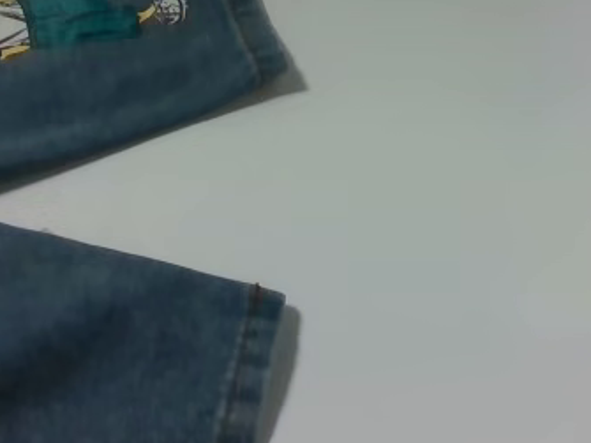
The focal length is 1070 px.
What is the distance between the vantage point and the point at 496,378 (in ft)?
1.466

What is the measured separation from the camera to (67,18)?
0.582 meters

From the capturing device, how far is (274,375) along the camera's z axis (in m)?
0.447

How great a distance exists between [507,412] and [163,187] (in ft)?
0.621

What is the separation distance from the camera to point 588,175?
520 mm

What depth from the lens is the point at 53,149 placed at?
0.519 metres

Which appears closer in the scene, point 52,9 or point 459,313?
point 459,313

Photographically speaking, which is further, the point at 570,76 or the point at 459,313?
the point at 570,76

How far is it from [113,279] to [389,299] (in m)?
0.119

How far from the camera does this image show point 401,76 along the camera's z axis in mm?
562

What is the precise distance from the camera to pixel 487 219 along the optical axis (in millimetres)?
501

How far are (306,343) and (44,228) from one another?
132 mm

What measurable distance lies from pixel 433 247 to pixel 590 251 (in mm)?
72

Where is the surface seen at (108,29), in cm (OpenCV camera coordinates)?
(-10.0, -10.3, 57.7)

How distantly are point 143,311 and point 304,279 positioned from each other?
0.233 ft

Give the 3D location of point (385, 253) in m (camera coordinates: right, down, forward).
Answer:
(0.041, 0.014, 0.487)

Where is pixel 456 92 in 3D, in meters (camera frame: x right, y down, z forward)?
(0.084, -0.067, 0.555)

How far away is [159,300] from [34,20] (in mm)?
202

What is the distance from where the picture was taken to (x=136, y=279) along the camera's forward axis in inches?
18.39

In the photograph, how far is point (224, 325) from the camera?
45.4 centimetres

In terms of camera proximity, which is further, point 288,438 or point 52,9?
point 52,9
